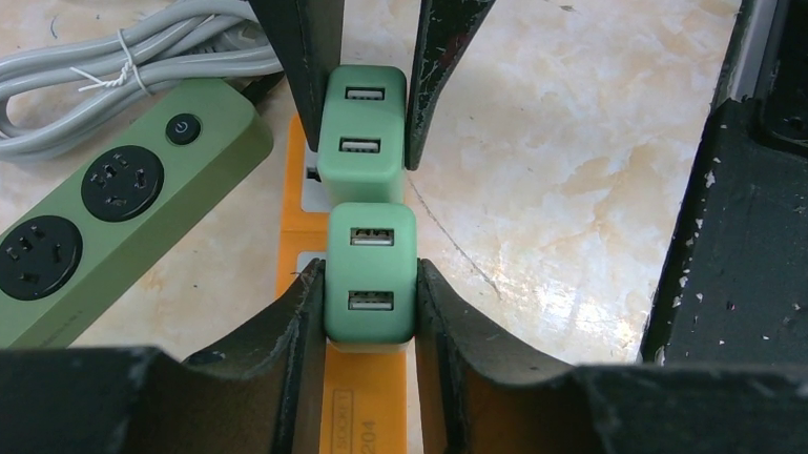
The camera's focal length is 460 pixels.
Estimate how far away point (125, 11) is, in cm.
27.6
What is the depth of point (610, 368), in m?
0.033
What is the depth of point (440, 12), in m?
0.104
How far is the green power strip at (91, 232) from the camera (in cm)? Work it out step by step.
Actual span: about 5.3 cm
Opposite edges: (54, 189), (133, 282)
Span in the image = sqrt((133 - 54)^2 + (282 - 189)^2) = 122 px
Distance = focal length * actual span / span in the image = 460 * 5.3 / 122 = 20.0 cm
